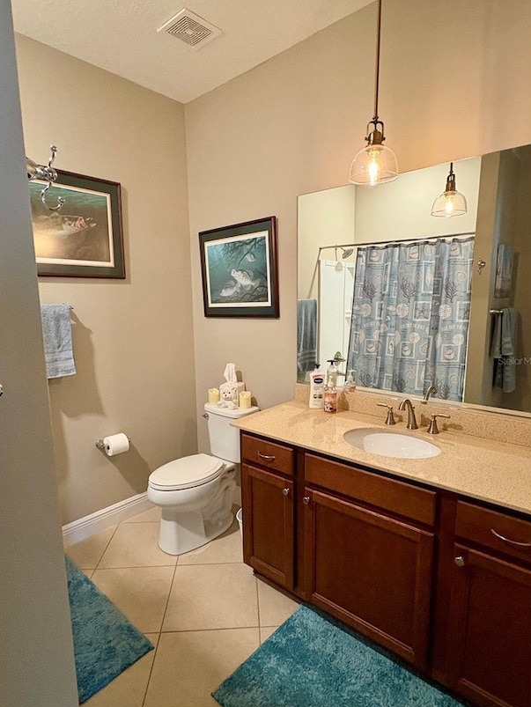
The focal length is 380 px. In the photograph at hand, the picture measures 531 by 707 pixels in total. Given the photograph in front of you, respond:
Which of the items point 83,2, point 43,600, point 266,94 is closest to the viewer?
point 43,600

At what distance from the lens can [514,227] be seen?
4.87ft

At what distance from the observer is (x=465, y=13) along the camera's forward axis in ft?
5.06

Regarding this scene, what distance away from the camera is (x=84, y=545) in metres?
2.25

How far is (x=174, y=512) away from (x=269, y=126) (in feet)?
7.37

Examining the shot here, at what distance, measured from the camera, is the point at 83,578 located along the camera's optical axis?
196 centimetres

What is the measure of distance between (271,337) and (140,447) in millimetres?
1175

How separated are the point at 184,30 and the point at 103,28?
15.4 inches

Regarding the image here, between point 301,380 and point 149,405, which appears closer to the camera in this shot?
point 301,380

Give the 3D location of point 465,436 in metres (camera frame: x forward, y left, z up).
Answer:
(1.64, -0.85, -0.35)

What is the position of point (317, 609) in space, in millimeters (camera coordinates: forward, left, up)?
(1736, -237, -1174)

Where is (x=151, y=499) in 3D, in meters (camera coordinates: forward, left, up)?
(2.05, 0.62, -0.79)

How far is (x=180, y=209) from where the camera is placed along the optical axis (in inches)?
105

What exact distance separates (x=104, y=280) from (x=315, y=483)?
66.7 inches

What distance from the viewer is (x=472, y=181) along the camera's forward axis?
1.56m

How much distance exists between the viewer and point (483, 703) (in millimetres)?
1235

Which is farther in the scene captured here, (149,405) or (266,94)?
(149,405)

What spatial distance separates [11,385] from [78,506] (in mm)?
1787

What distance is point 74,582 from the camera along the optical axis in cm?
191

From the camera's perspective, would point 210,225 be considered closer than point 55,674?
No

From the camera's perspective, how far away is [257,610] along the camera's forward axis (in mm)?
1752

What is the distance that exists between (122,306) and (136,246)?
40cm

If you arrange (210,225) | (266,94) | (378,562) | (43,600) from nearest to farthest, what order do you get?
(43,600), (378,562), (266,94), (210,225)
